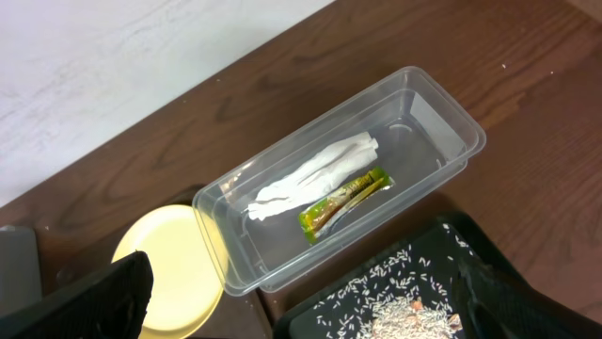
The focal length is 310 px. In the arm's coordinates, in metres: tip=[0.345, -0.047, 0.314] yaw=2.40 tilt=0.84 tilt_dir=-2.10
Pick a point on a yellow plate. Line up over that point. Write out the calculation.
Yellow plate: at (164, 234)
Going straight down, the gripper lands at: (359, 290)
Gap right in the picture ≈ -0.290 m
Gap up in the picture ≈ 0.078 m
Picture right, in the arm's axes = (cos(yaw), sin(yaw)) = (cos(2.40), sin(2.40)) = (-0.737, 0.675)
Picture up, in the arm's axes = (-sin(yaw), cos(yaw)) = (-0.675, -0.737)
Move = gap right × picture right + gap up × picture up = -0.290 × (-0.737, 0.675) + 0.078 × (-0.675, -0.737) = (0.161, -0.253) m
Goal = tip + move = (0.345, -0.047) + (0.161, -0.253) = (0.506, -0.300) m
Distance to move = √(0.161² + (-0.253)²) = 0.300 m
Lined up before the move (within 0.02 m)? 0.300 ≥ 0.02, so no
